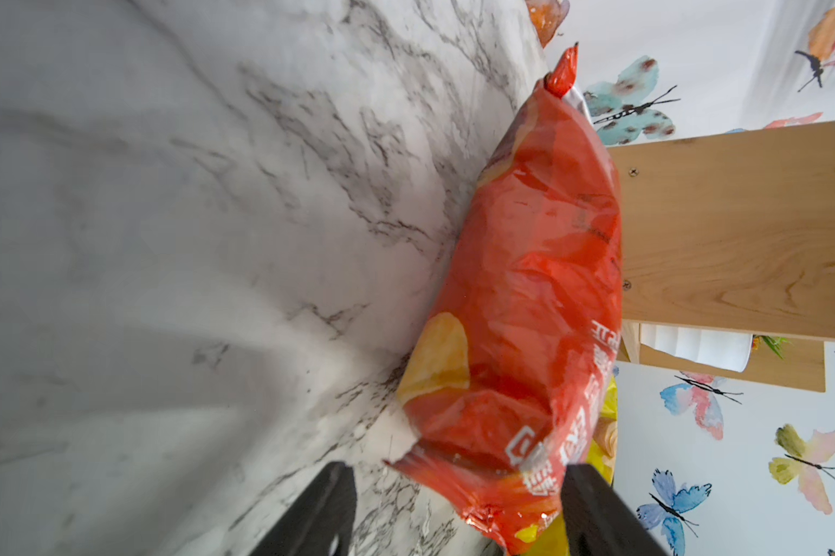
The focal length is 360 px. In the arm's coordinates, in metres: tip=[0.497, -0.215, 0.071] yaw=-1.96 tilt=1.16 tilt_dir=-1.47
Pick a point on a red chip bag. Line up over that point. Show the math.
Red chip bag: at (509, 369)
Going straight down, the gripper lands at: (458, 479)
Error right in the image ≈ 0.017 m
Error up in the image ≈ 0.024 m
Image right, in the arm's axes = (cos(yaw), sin(yaw)) = (cos(-1.96), sin(-1.96)) = (-0.379, -0.925)
Image up, in the arm's axes = (-sin(yaw), cos(yaw)) = (0.925, -0.379)
Move = error right × image right + error up × image up = 0.017 × (-0.379, -0.925) + 0.024 × (0.925, -0.379) = (0.016, -0.025) m
Target = tip + move = (0.497, -0.215) + (0.016, -0.025) = (0.513, -0.240) m
Length of the move = √(0.016² + (-0.025)²) = 0.030 m
Lined up to begin with (within 0.02 m)? 0.030 ≥ 0.02, so no
